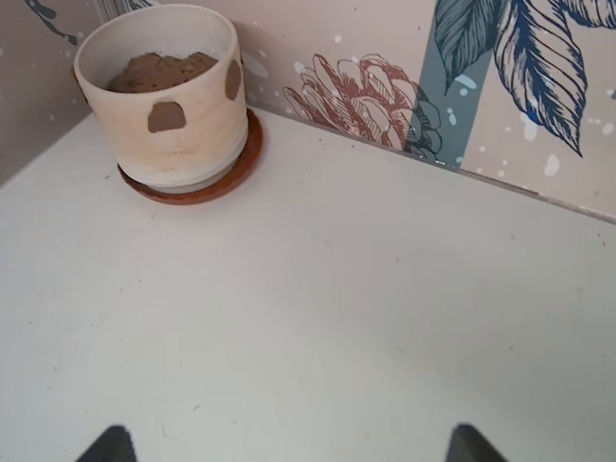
**Question:** Determine the physical width of the ceramic pot located at (176, 134). (in centimeters)
**Answer:** 18.4

**Question:** Could you estimate how far the ceramic pot located at (176, 134) is from the camera? (in centimeters)
**Answer:** 52.7

**Question:** How far away from the viewer does the brown saucer located at (242, 166) sit? (in centimeters)
**Answer:** 63.1

